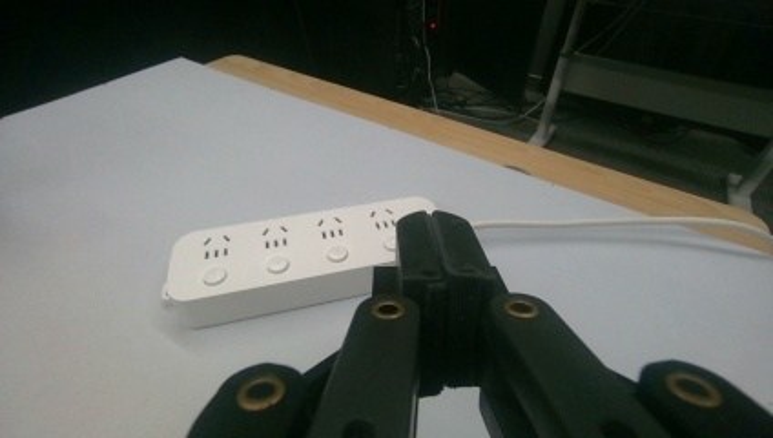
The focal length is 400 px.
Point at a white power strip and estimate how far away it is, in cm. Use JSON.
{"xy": [294, 256], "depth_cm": 28.4}
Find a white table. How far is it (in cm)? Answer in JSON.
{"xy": [112, 165], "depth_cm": 41.4}
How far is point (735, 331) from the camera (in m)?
0.28
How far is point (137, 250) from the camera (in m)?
0.32
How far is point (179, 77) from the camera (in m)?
0.59
